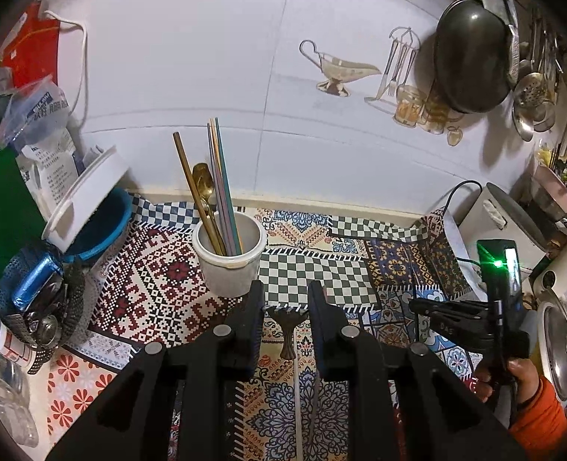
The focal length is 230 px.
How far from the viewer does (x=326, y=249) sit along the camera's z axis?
41.9 cm

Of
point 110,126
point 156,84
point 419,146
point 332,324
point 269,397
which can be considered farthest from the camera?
point 419,146

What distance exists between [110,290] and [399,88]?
1.865 ft

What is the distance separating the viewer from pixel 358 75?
0.282 metres

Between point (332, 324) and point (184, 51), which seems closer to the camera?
point (332, 324)

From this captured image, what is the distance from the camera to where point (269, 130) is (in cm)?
34.5

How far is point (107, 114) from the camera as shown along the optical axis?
276 millimetres

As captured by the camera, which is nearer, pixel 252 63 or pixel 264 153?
pixel 252 63

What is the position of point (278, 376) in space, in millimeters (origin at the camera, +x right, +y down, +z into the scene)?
(-7, 180, 242)

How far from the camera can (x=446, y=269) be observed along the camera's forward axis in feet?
1.260

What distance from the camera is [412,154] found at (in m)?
0.384

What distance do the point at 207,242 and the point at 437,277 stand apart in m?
0.459

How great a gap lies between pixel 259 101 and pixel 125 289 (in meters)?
0.354

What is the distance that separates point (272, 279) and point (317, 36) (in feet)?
1.241

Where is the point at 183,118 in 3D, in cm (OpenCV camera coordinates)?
(-16.2, -18.1, 31.4)

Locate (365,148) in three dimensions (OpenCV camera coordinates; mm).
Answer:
(148, -148, 376)

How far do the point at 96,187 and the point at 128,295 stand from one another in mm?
162

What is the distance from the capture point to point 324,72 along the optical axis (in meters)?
0.281

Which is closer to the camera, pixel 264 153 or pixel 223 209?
pixel 223 209

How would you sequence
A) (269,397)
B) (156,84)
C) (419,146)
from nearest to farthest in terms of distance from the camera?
(269,397) < (156,84) < (419,146)

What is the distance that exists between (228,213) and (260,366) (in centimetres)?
20.1

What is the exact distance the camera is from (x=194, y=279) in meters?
0.323

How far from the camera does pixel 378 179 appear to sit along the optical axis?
0.423m
